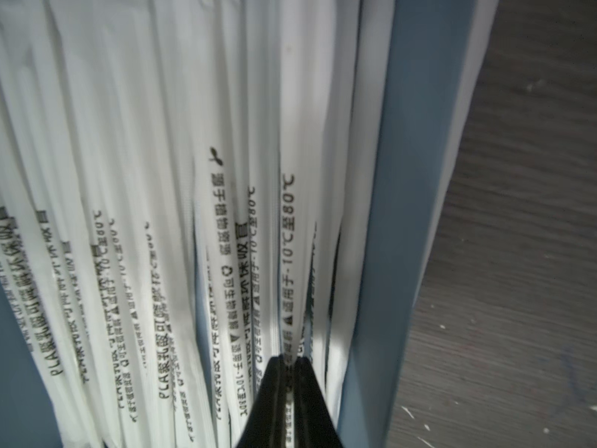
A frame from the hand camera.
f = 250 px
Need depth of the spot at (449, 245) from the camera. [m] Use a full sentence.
Measured from the camera, the spot at (449, 245) is 0.093 m away.

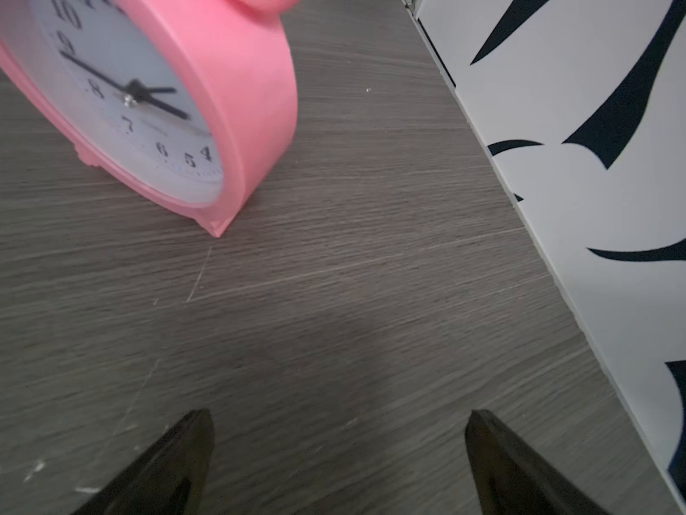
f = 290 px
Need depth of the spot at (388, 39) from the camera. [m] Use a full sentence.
Measured from the camera, the spot at (388, 39) is 0.299 m away.

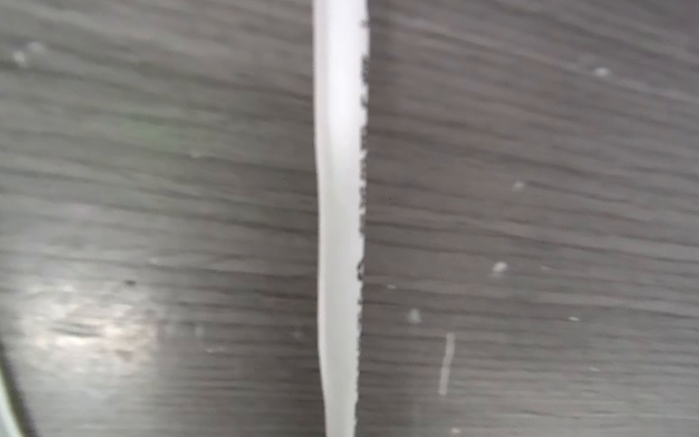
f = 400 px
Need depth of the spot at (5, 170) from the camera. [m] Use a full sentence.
Measured from the camera, the spot at (5, 170) is 0.067 m away.

